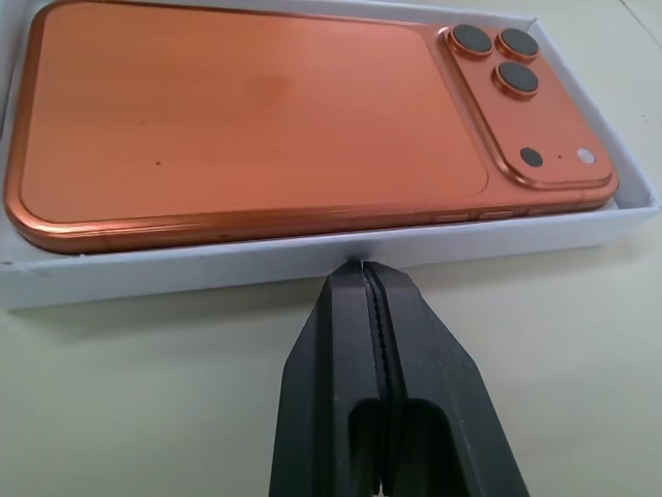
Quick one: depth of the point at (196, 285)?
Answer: 4 inches
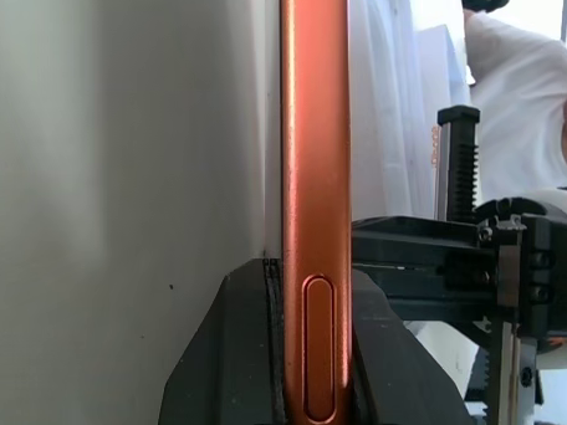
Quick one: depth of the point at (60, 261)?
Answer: 3 inches
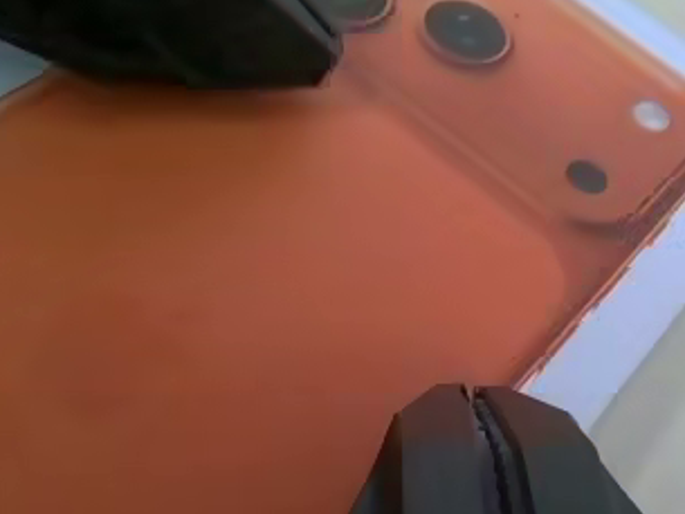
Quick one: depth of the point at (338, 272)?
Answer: 5 inches
